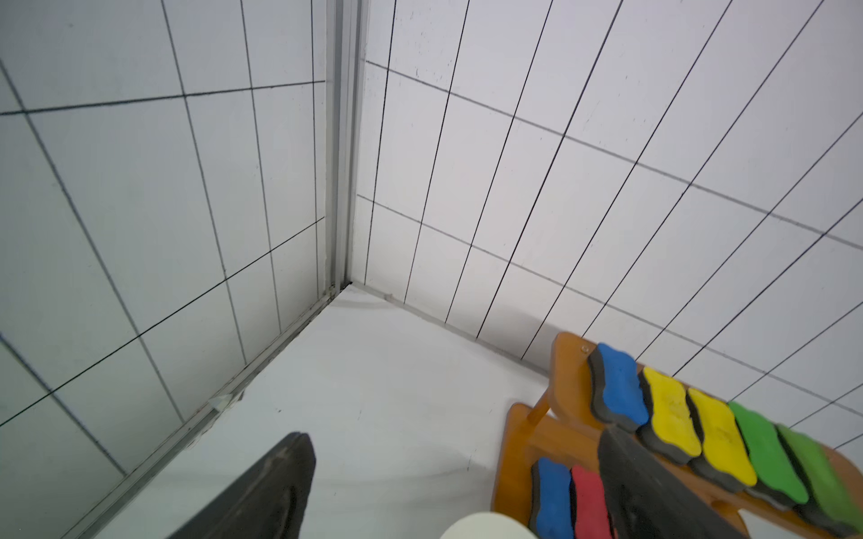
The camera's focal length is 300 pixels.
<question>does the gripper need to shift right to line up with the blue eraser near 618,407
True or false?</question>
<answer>true</answer>
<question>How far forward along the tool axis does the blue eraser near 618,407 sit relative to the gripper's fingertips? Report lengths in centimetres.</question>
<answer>Around 11.3 centimetres forward.</answer>
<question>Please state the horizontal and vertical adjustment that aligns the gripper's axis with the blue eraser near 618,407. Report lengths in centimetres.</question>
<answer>Move 14.1 centimetres right and 11.8 centimetres down.</answer>
